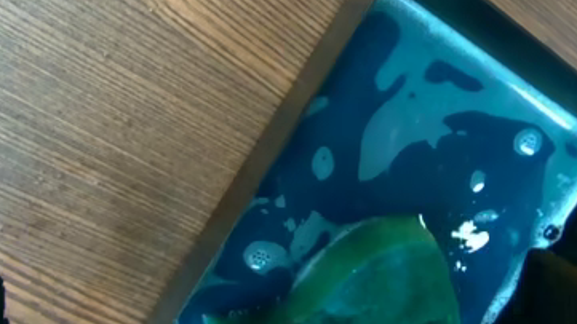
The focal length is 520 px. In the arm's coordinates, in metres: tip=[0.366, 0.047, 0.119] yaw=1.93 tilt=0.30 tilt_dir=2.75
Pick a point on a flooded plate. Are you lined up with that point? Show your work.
Flooded plate: pixel (441, 160)
Where the gripper would land: (193, 102)
Error right in the image ≈ 0.117 m
Error up in the image ≈ -0.032 m
Image right, in the arm's axes = (cos(yaw), sin(yaw)) = (cos(1.93), sin(1.93)) = (-0.352, 0.936)
Image up, in the arm's axes = (-sin(yaw), cos(yaw)) = (-0.936, -0.352)
Move = error right · image right + error up · image up = 0.117 · (-0.352, 0.936) + (-0.032) · (-0.936, -0.352) = (-0.011, 0.121) m
Target = tip + move = (0.366, 0.047) + (-0.011, 0.121) = (0.355, 0.168) m
Length of the move = √((-0.011)² + 0.121²) = 0.121 m
Lined up (within 0.02 m)? 0.121 ≥ 0.02, so no
